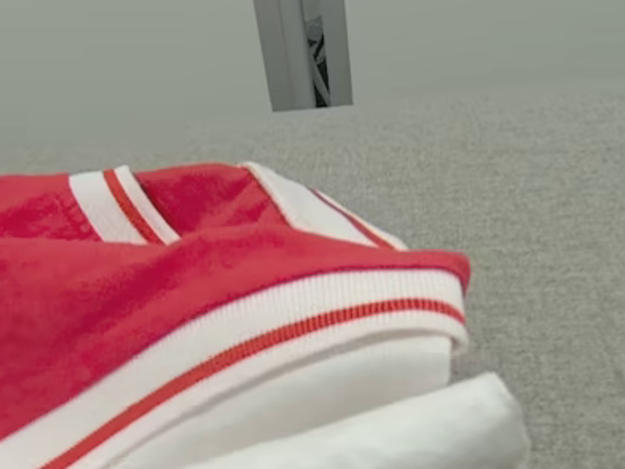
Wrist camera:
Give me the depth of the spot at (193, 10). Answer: It's roughly 0.640 m from the lens.
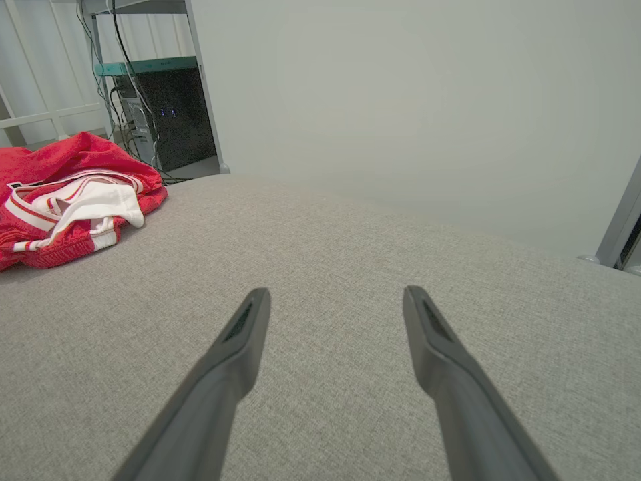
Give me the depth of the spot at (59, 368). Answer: It's roughly 0.212 m from the lens.
